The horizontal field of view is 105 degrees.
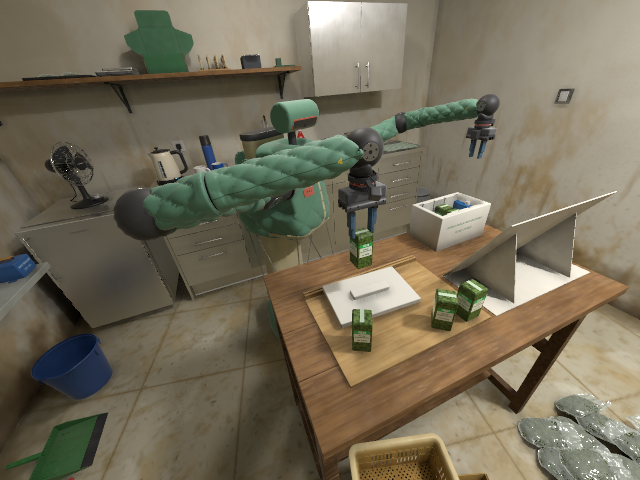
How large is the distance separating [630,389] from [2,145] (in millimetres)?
3913

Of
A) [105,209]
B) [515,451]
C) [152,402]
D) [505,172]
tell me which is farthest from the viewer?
[505,172]

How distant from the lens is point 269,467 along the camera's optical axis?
108.3 centimetres

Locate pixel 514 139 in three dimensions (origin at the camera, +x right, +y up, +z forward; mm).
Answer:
(1545, 798, 1965)

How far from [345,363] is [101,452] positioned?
1437 millimetres

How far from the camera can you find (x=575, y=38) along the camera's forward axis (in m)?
1.515

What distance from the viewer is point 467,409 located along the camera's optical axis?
1.215m

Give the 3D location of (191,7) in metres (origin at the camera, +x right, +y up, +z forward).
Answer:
(-0.868, 1.570, 1.671)

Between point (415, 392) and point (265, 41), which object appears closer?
point (415, 392)

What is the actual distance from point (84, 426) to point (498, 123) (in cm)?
339.6

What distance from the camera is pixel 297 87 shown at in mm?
2128

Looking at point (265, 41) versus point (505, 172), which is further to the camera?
point (505, 172)

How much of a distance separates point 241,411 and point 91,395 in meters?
0.912

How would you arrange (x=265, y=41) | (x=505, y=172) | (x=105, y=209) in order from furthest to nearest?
(x=505, y=172) > (x=265, y=41) > (x=105, y=209)

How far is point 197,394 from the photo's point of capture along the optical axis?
4.518 feet

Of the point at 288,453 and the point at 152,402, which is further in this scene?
the point at 152,402

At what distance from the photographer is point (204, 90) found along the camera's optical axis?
189.8 centimetres

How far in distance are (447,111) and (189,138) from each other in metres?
1.867

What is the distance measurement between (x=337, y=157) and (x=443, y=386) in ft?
1.778

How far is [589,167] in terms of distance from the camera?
1.604 m

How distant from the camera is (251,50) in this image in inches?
74.64

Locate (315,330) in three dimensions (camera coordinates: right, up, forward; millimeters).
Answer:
(-13, -253, 692)

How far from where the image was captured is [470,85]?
2.177m
